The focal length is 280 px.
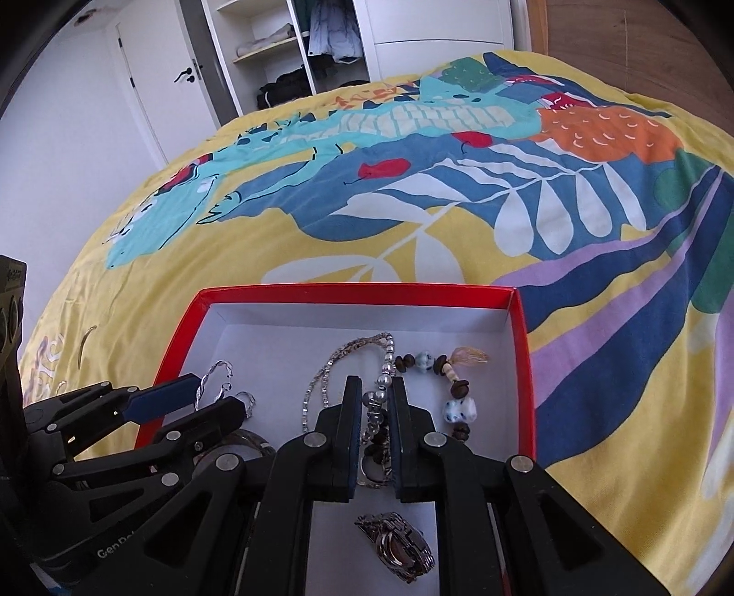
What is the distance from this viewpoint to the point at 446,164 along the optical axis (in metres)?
0.260

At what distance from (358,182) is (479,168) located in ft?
0.430

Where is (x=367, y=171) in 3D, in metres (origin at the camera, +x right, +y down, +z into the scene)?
(-0.007, -0.164, 0.299)

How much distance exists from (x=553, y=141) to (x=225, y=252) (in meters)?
0.435

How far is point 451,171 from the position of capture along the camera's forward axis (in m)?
0.246

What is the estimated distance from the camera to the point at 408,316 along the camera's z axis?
0.507 feet

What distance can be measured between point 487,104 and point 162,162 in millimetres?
2406

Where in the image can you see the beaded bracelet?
(452, 390)

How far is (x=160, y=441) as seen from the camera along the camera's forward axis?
8.2 cm

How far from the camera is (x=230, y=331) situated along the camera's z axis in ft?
0.628

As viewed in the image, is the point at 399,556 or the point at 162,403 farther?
the point at 162,403

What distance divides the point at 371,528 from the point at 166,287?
0.296 meters

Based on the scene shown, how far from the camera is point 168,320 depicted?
217 mm

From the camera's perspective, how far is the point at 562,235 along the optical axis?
0.590ft

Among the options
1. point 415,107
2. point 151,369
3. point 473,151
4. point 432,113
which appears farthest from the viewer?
point 415,107

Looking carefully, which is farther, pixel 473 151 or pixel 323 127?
pixel 323 127

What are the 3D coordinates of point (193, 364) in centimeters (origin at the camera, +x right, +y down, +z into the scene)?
(-12.5, 3.6, 16.6)

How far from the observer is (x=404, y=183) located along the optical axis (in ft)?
0.768
